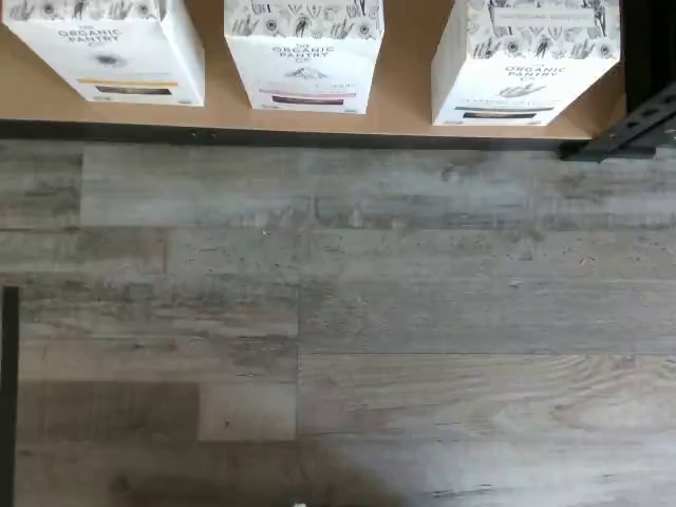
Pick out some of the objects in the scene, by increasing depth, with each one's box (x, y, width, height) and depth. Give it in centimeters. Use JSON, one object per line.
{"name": "white patterned box", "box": [432, 0, 189, 126], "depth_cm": 50.0}
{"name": "white patterned box", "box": [225, 0, 159, 114], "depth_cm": 52.0}
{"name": "white patterned box", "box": [2, 0, 203, 107], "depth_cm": 53.9}
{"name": "shelf with black frame", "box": [561, 0, 115, 162], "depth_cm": 62.2}
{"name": "shelf with black frame", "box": [0, 0, 625, 150], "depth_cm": 66.2}

